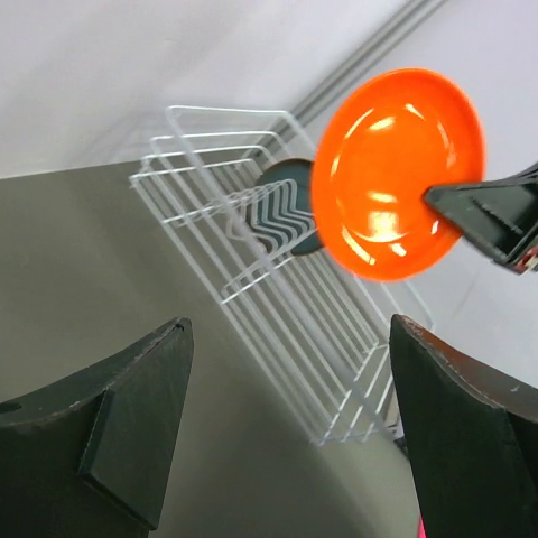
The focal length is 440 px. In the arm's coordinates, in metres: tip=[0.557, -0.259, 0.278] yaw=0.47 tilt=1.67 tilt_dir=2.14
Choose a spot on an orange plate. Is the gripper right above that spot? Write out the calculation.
Orange plate: at (404, 137)
Going straight down, the gripper lands at: (20, 515)
Error right in the picture ≈ 0.080 m
Error up in the picture ≈ 0.208 m
Picture right, in the arm's axes = (cos(yaw), sin(yaw)) = (cos(0.47), sin(0.47)) = (0.892, 0.453)
Picture up, in the arm's axes = (-sin(yaw), cos(yaw)) = (-0.453, 0.892)
Move = error right · picture right + error up · picture up = 0.080 · (0.892, 0.453) + 0.208 · (-0.453, 0.892) = (-0.023, 0.222) m
Target = tip + move = (0.557, -0.259) + (-0.023, 0.222) = (0.534, -0.037) m
Distance to move = √((-0.023)² + 0.222²) = 0.223 m
Lined up (within 0.02 m)? 0.223 ≥ 0.02, so no
